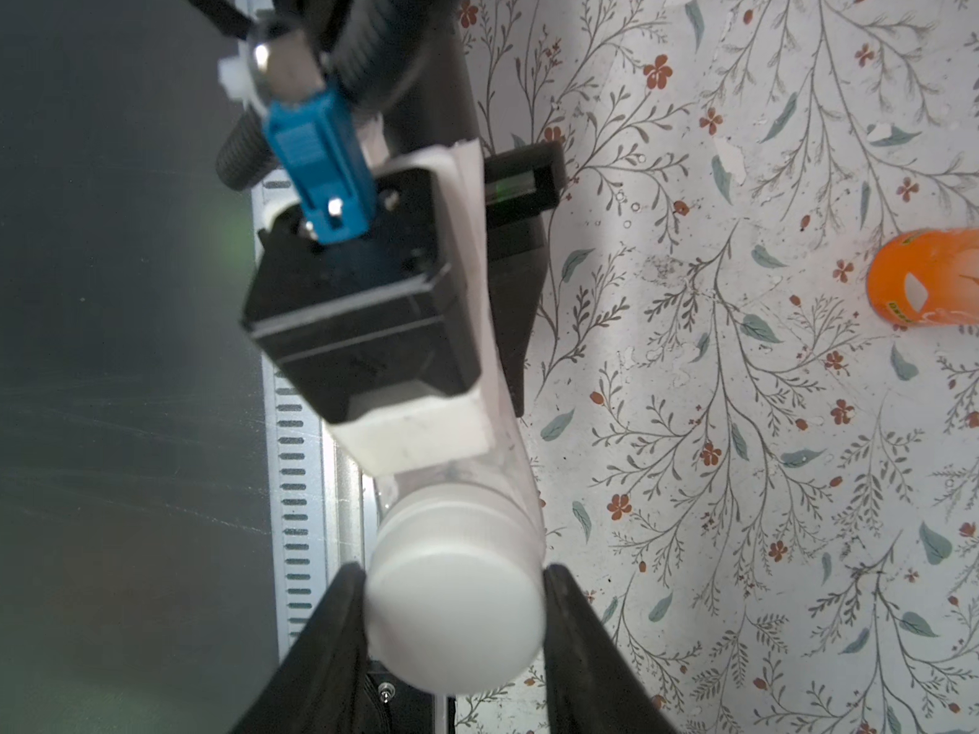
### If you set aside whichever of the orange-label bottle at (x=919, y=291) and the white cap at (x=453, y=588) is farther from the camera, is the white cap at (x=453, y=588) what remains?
yes

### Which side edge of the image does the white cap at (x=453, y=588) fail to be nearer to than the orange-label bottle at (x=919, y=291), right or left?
right

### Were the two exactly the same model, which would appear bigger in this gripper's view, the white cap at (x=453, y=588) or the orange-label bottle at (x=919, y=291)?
the white cap

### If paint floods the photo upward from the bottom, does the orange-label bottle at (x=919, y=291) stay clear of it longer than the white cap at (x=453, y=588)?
yes

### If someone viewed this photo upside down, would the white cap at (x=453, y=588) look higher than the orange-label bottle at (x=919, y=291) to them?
yes

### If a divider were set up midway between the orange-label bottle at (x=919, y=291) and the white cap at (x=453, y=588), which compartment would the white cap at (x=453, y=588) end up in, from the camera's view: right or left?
left

